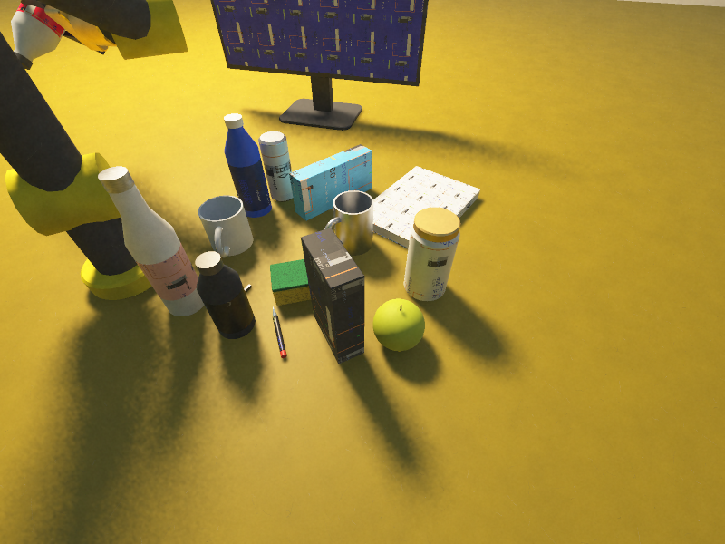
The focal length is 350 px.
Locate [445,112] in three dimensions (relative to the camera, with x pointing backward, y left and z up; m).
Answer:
(-1.063, -0.254, 0.486)

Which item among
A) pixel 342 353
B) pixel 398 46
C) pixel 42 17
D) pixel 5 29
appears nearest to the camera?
pixel 342 353

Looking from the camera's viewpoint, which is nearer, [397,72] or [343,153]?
[343,153]

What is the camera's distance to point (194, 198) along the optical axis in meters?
0.756

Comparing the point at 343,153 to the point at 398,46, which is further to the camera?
the point at 398,46

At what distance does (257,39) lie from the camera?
94.3 centimetres

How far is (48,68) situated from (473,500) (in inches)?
76.79

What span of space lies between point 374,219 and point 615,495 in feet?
1.694

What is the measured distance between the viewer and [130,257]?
55.2 centimetres

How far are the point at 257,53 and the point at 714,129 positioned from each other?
1307mm

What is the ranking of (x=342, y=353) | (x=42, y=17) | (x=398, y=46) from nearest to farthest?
(x=342, y=353) < (x=42, y=17) < (x=398, y=46)

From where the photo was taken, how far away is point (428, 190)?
2.422ft

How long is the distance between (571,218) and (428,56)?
1.095 m

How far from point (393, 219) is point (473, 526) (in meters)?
0.481

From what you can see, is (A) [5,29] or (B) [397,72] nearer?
(B) [397,72]

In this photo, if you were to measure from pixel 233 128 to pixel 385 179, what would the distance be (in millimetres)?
349

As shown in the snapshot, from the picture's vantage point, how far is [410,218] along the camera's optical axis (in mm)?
673

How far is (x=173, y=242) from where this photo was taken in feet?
1.519

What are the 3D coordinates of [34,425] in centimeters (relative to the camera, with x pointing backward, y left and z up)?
(-42.7, 40.2, -18.8)

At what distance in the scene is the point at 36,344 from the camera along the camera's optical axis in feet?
1.659

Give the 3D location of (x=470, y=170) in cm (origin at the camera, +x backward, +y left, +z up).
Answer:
(-83.3, -25.9, 24.2)

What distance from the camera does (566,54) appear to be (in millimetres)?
1470

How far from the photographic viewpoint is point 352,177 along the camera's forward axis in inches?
28.25
